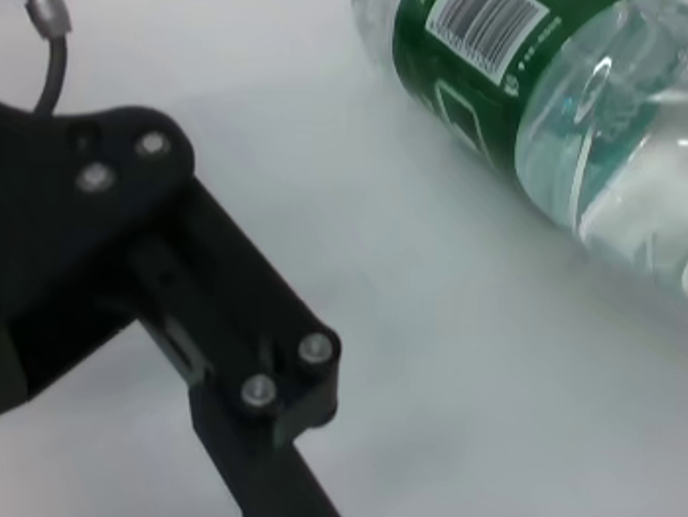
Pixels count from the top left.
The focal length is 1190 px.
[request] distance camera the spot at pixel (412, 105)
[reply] about 34.6 cm
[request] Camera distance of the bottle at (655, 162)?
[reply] about 25.0 cm
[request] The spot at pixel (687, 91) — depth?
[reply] about 25.2 cm
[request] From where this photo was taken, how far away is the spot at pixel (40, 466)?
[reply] about 29.4 cm
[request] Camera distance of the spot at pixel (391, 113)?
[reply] about 34.6 cm
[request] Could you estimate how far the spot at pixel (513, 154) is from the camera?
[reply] about 27.9 cm
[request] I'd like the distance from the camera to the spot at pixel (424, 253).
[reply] about 30.7 cm
